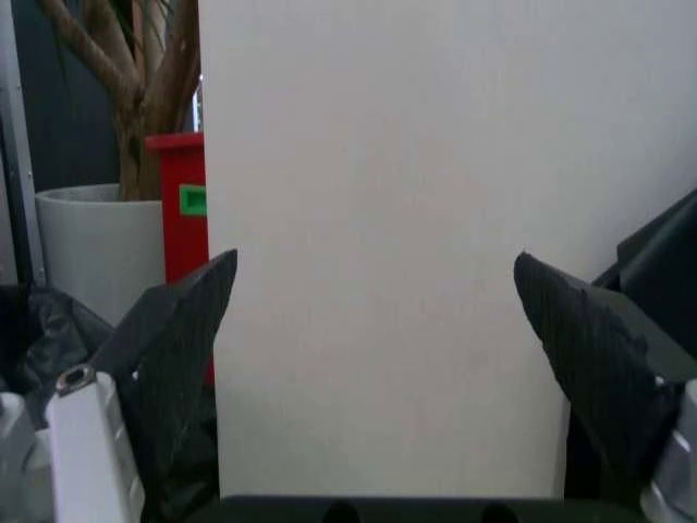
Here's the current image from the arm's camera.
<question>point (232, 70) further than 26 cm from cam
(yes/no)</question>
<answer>Yes</answer>
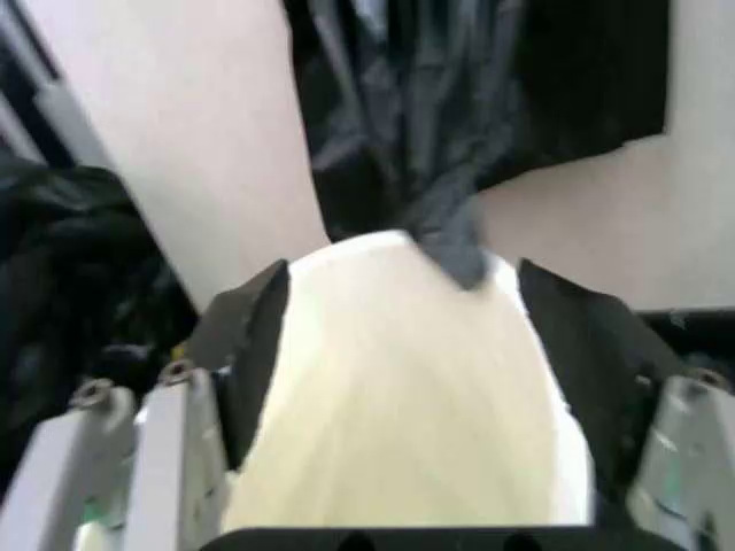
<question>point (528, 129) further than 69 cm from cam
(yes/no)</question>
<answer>No</answer>
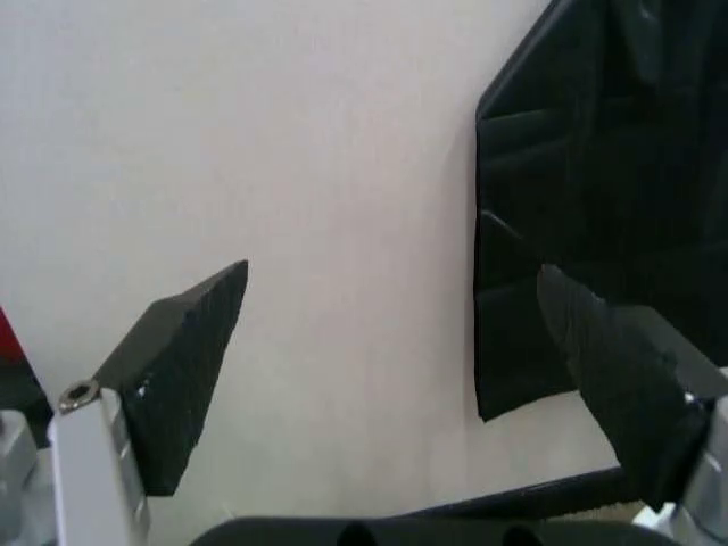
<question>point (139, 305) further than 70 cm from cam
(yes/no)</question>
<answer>No</answer>
